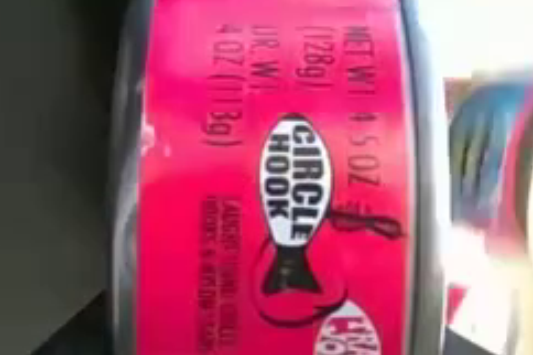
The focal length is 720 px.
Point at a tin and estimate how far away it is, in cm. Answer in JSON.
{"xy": [283, 214], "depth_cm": 7.1}
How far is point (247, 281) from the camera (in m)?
0.072
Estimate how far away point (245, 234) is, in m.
0.072
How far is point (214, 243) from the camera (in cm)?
7.2
